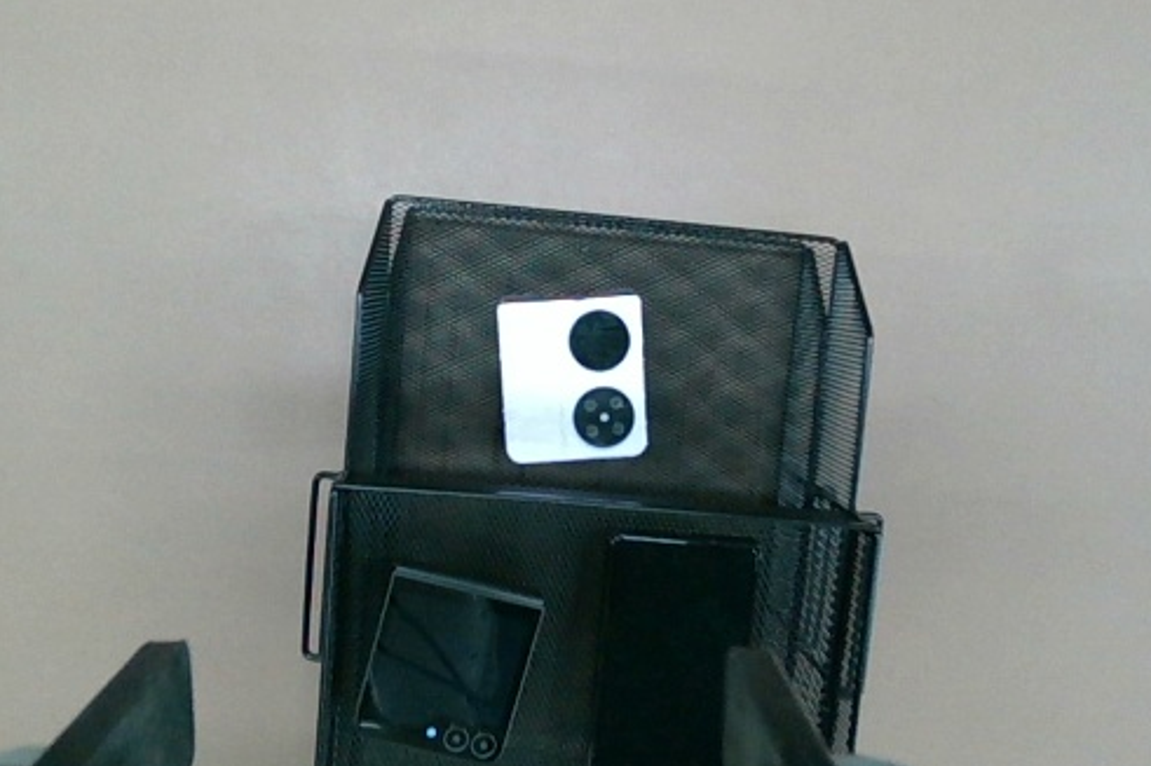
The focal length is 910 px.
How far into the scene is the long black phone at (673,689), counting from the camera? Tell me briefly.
17.9 inches, roughly.
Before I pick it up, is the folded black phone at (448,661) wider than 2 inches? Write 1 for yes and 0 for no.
1
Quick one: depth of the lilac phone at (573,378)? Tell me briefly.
Around 18.5 inches.
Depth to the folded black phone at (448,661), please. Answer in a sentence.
The folded black phone at (448,661) sits about 16.5 inches away.
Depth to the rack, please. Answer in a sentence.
The depth is 17.9 inches.
